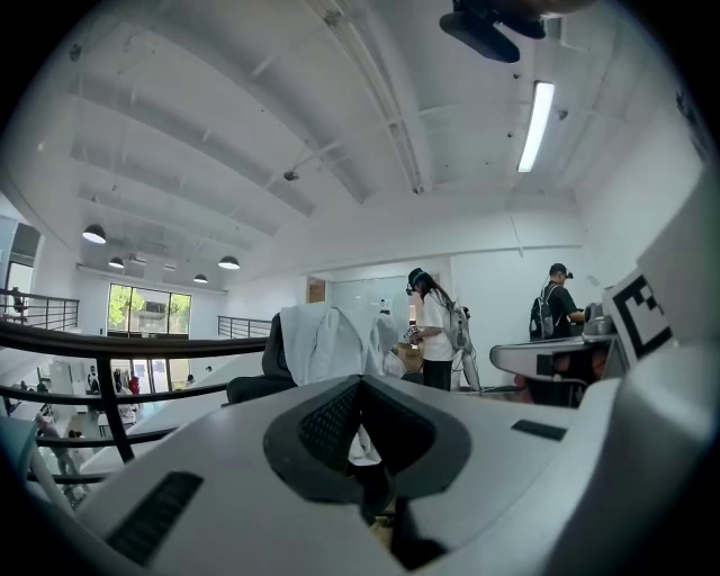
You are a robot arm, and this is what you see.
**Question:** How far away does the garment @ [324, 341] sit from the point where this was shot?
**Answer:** Its depth is about 10.6 in.

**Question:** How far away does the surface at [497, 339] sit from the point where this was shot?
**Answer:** Its depth is about 96.1 in.

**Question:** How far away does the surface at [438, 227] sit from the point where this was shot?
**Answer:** Its depth is about 108.7 in.

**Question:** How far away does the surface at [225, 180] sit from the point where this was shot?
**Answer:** Its depth is about 102.4 in.

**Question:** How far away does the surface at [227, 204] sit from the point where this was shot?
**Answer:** Its depth is about 129.5 in.

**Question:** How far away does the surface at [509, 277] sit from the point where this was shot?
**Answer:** Its depth is about 93.7 in.

